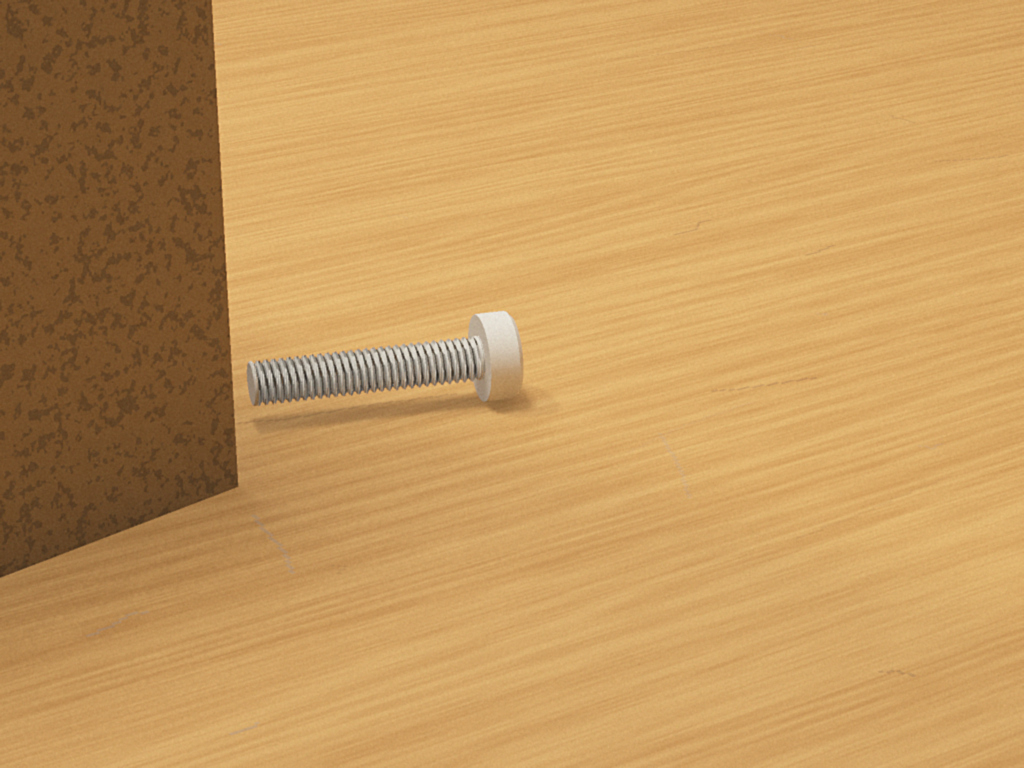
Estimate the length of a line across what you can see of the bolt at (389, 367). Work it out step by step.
Real size ≈ 4.7 cm
Edges: (247, 383), (522, 353)
Size in the image = sqrt((522 - 247)^2 + (383 - 353)^2) = 277 px
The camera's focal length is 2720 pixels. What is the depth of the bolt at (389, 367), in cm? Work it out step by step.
Distance = focal length * real size / size in the image = 2720 * 4.7 / 277 = 46.2 cm
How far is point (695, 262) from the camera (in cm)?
54.0
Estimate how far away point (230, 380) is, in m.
0.431
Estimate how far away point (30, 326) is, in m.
0.400
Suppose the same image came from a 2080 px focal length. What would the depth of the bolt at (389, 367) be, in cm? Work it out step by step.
Distance = focal length * real size / size in the image = 2080 * 4.7 / 277 = 35.3 cm
